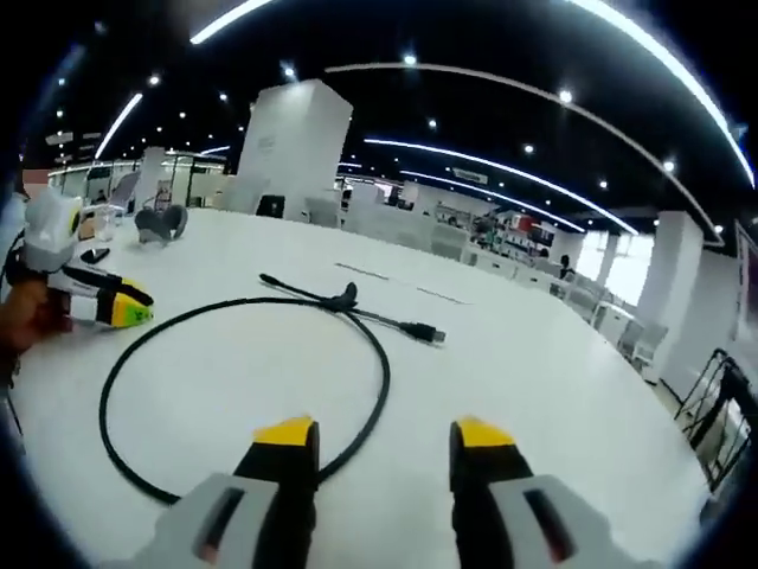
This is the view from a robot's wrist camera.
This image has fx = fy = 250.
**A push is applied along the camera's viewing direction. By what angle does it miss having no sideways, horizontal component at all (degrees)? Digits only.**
73

